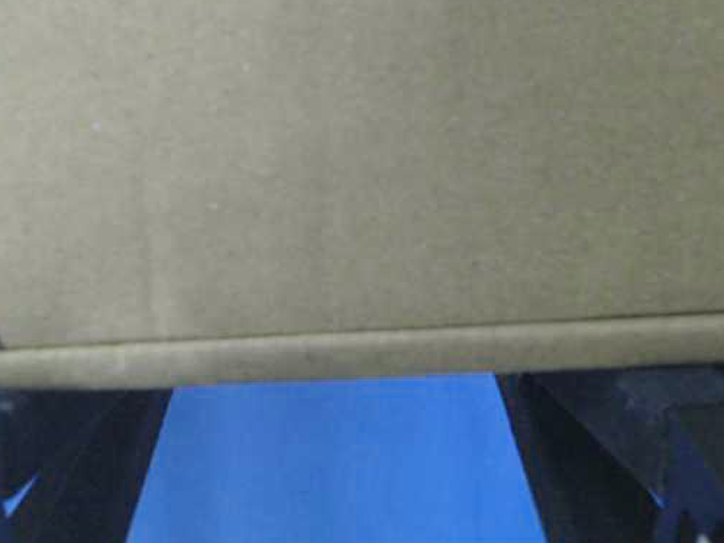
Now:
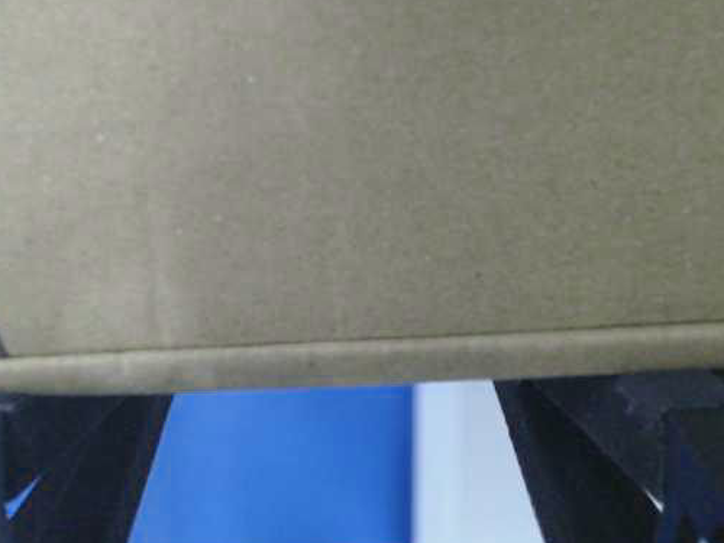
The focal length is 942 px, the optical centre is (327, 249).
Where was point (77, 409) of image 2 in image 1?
on the gripper
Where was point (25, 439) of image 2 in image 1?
on the gripper
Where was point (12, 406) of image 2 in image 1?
on the gripper
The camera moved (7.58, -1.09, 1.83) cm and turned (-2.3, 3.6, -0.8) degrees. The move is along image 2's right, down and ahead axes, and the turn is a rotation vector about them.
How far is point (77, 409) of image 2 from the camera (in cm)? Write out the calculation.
Same point in image 1: it moves with the camera, so can't triangulate
Depth ≈ 10.3 cm
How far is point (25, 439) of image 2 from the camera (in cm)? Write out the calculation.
Same point in image 1: it moves with the camera, so can't triangulate
Depth ≈ 9.4 cm
